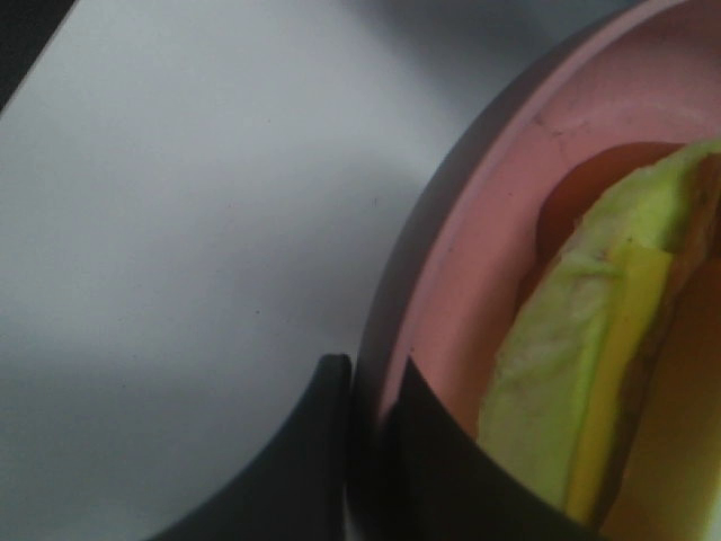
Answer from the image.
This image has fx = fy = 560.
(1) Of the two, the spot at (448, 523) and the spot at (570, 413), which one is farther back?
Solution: The spot at (570, 413).
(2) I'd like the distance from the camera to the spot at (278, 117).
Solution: 26.0 centimeters.
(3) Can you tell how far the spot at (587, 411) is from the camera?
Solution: 12.0 centimeters.
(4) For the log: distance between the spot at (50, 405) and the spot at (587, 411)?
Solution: 19.9 centimeters.
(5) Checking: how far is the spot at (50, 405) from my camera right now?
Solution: 22.2 centimeters.
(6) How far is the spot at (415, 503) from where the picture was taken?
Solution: 6.7 centimeters.
